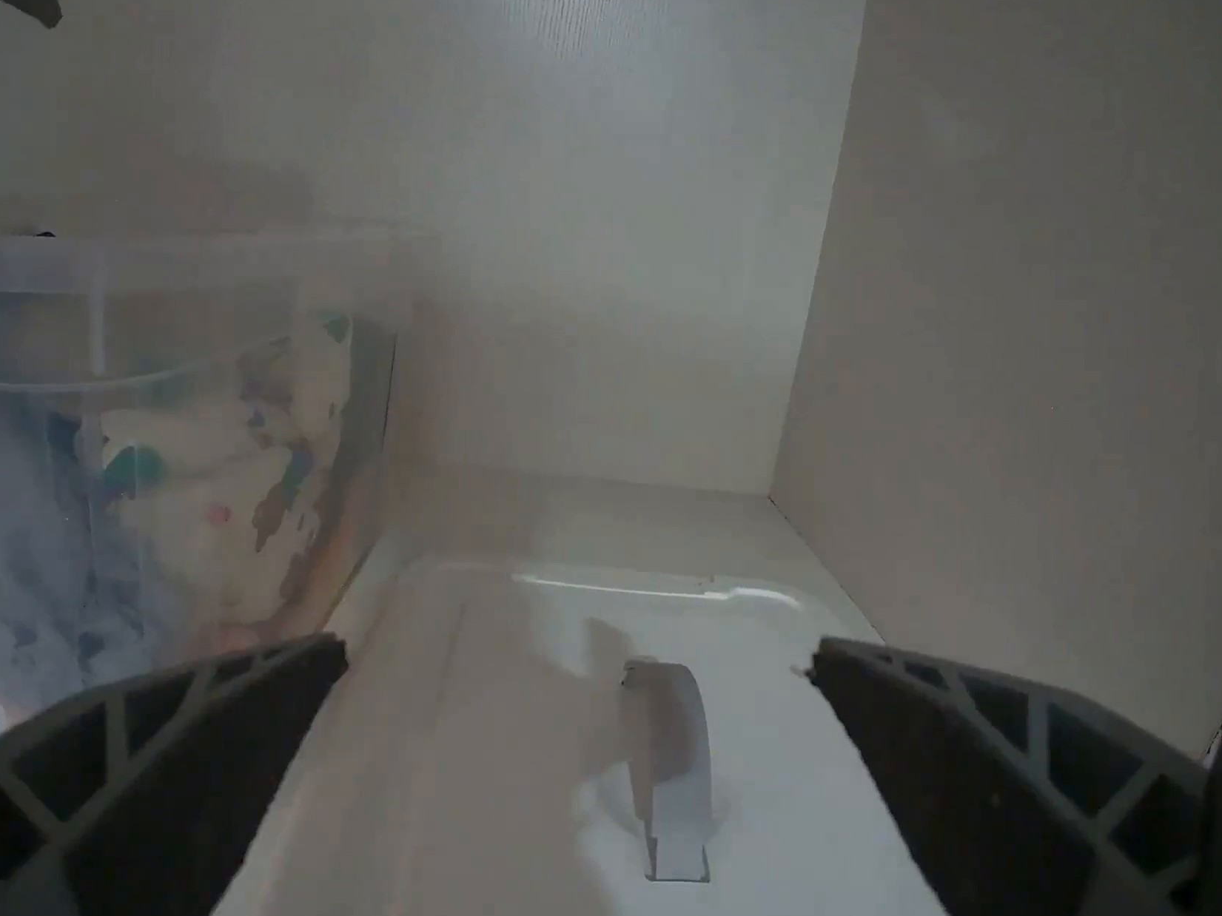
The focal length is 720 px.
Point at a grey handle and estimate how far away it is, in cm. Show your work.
Pixel: (676, 715)
Endpoints: (659, 661), (687, 880)
Size in the image = sqrt((687 - 659)^2 + (880 - 661)^2) = 221 px
Actual size ≈ 9.5 cm
Depth = focal length * actual size / size in the image = 720 * 9.5 / 221 = 31.0 cm
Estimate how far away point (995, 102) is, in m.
0.425
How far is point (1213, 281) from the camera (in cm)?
26.4
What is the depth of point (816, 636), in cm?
47.8
